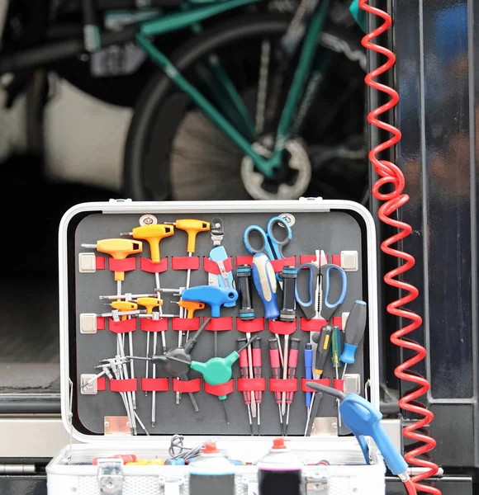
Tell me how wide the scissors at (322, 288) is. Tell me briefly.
Approximately 0.08 m.
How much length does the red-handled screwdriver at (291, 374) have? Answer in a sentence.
My estimate is 0.15 m.
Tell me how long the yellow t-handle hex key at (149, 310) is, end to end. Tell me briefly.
Around 0.20 m, longest side.
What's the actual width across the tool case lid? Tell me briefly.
Something like 0.48 m.
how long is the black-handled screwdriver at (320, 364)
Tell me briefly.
About 0.17 m.
